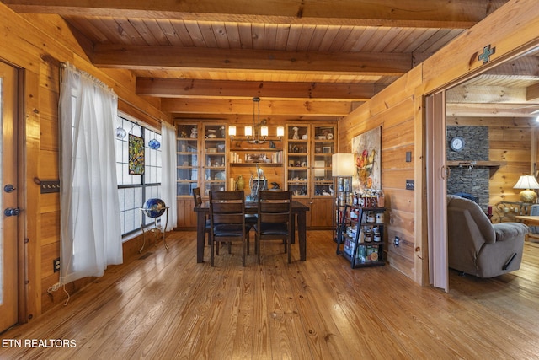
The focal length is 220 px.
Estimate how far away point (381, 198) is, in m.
2.90
